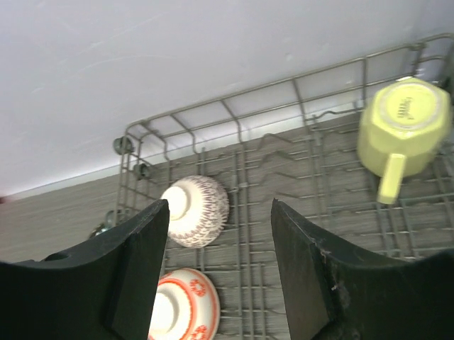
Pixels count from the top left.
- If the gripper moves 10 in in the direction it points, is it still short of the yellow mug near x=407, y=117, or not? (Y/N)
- N
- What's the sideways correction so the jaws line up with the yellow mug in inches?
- The left/right displacement of the yellow mug relative to the tool tip is 7 in right.
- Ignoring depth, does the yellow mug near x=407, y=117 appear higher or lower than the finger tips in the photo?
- The yellow mug near x=407, y=117 is higher in the photo.
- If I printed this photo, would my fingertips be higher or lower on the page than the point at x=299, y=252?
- The fingertips are higher in the photo.
